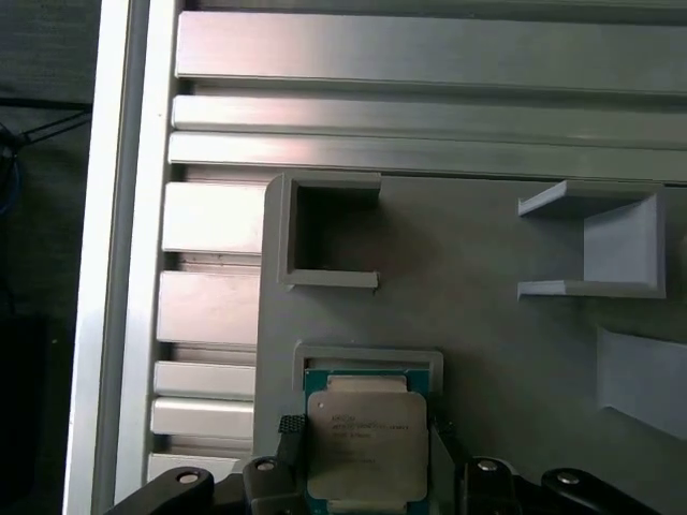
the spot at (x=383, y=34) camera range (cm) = 19.1
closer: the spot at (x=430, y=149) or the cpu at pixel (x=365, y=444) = cpu at pixel (x=365, y=444)
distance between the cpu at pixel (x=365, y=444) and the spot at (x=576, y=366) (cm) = 9.5
